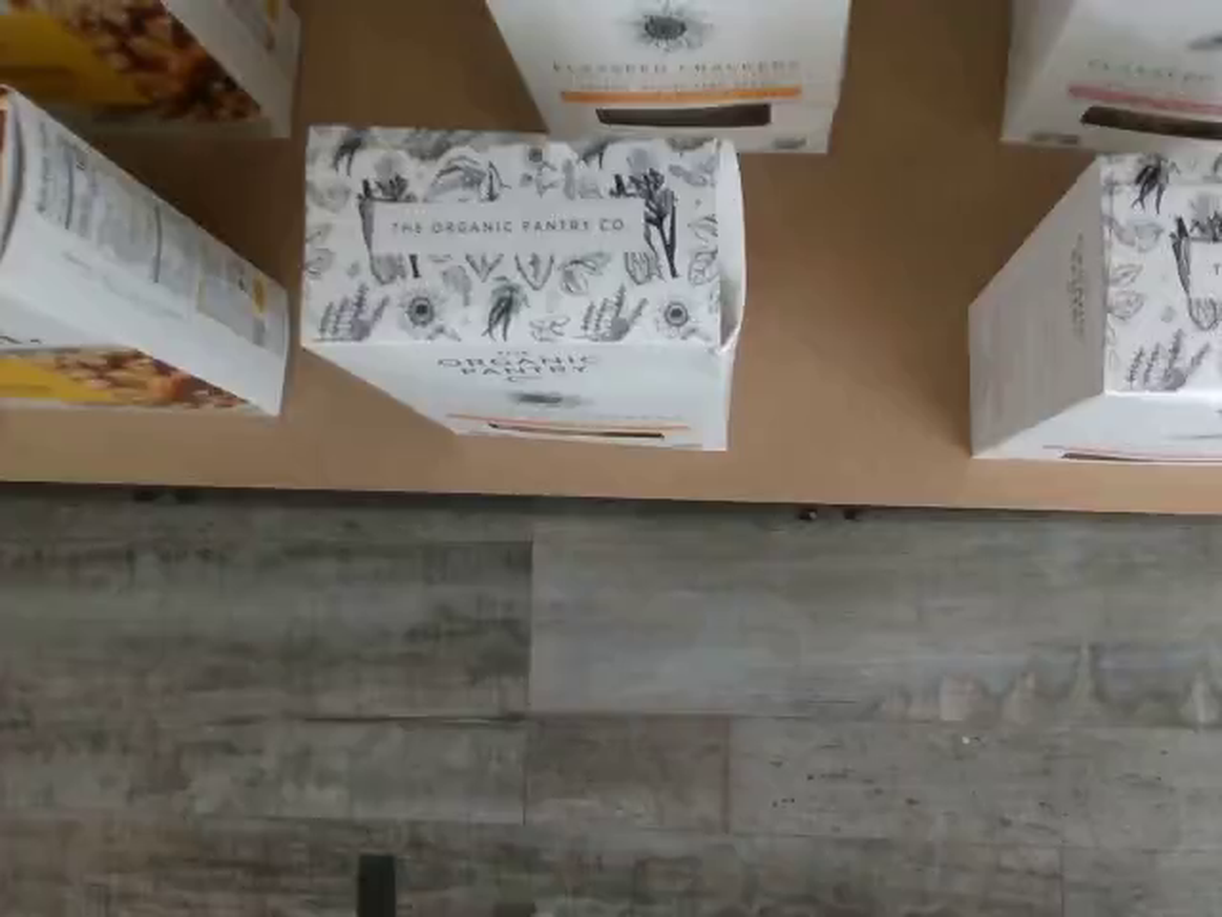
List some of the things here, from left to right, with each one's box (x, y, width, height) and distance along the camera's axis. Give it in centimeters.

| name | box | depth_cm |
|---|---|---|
| white patterned cracker box | [0, 94, 290, 321] | 36.8 |
| white patterned cracker box | [302, 128, 443, 323] | 31.5 |
| white patterned cracker box | [489, 0, 361, 153] | 42.8 |
| white patterned cracker box | [970, 155, 252, 309] | 30.7 |
| white patterned cracker box | [1004, 0, 218, 155] | 41.5 |

